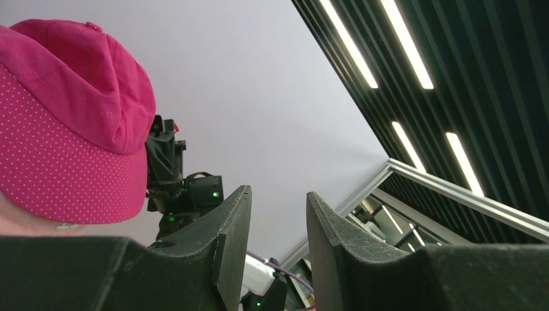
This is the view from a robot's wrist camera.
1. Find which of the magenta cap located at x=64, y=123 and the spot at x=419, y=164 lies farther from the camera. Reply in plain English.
Comparing the spot at x=419, y=164 and the magenta cap located at x=64, y=123, the more distant object is the spot at x=419, y=164.
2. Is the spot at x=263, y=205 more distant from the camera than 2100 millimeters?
No.
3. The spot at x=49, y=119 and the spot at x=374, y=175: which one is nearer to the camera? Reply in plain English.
Between the spot at x=49, y=119 and the spot at x=374, y=175, the lens is nearest to the spot at x=49, y=119.
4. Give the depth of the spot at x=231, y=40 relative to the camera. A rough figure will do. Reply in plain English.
The spot at x=231, y=40 has a depth from the camera of 723 millimeters.
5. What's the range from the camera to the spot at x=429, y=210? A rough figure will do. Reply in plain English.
In this image, the depth of the spot at x=429, y=210 is roughly 3935 millimeters.
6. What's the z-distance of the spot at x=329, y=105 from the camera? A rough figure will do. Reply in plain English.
Measured from the camera, the spot at x=329, y=105 is 864 millimeters away.
